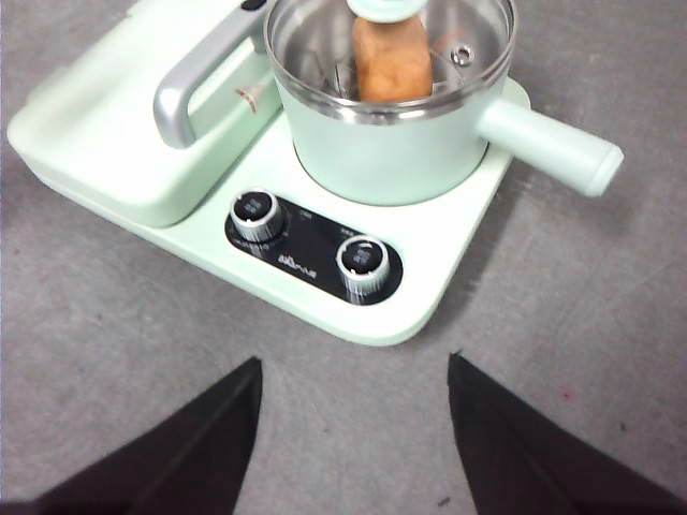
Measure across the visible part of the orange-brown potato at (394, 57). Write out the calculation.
Actual size ≈ 4.7 cm
Edges: (356, 61), (429, 55)
Apparent size = √((429 - 356)² + (61 - 55)²) = 73 px
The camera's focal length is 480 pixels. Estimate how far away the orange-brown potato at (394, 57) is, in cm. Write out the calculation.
Distance = focal length · actual size / apparent size = 480 · 4.7 / 73 = 30.9 cm
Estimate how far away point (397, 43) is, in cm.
30.3
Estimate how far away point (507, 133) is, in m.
0.298
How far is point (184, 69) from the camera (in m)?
0.325
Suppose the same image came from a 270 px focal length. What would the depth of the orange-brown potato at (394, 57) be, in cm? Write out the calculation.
Distance = focal length · actual size / apparent size = 270 · 4.7 / 73 = 17.4 cm
